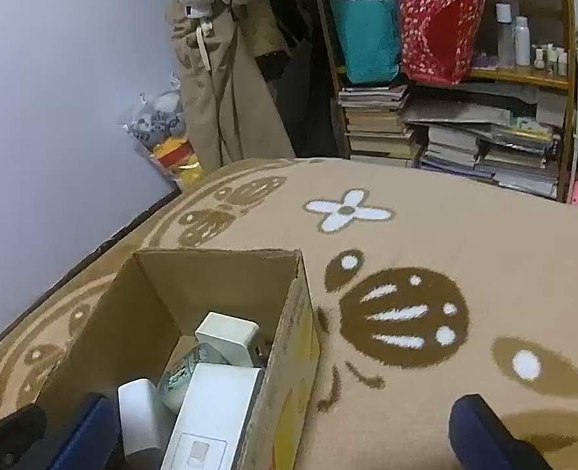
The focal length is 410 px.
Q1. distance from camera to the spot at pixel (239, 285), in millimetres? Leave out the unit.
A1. 311

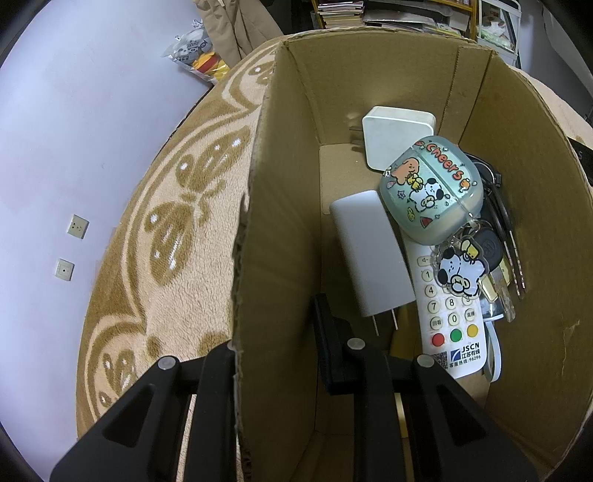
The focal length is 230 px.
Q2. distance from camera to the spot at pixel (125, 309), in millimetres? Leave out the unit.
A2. 219

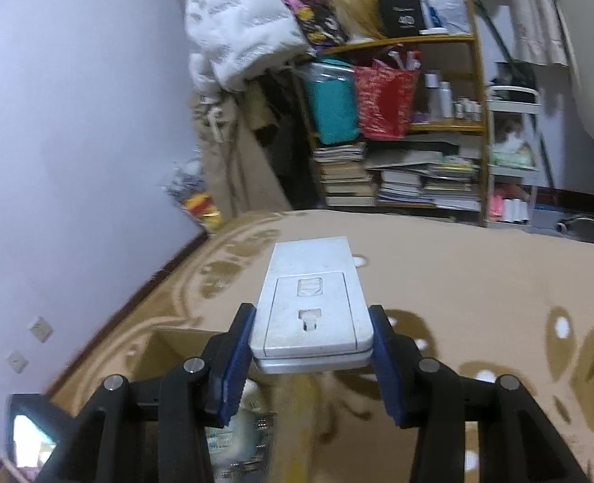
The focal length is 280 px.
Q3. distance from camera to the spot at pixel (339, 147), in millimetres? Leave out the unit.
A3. 1042

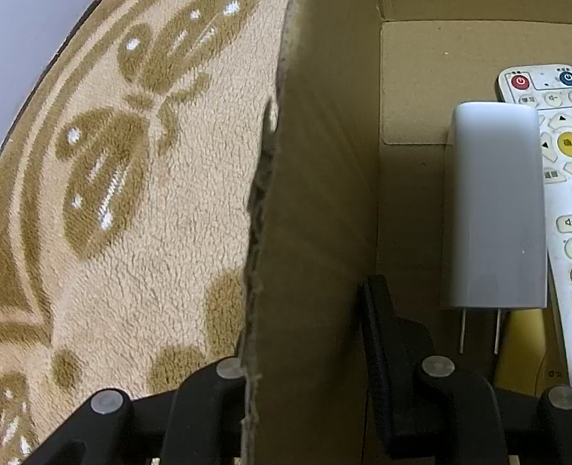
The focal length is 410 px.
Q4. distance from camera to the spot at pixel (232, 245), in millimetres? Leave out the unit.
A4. 183

